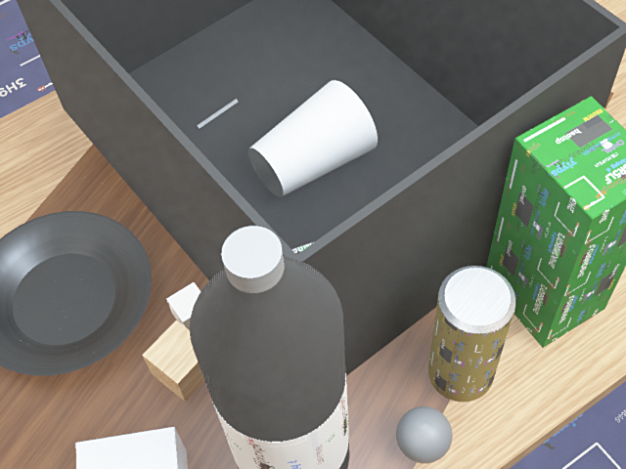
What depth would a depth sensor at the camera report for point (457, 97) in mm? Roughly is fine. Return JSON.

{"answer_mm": 882}

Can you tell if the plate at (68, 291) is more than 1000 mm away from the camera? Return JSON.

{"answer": false}

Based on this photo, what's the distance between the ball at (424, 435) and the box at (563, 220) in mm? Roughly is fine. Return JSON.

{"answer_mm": 190}

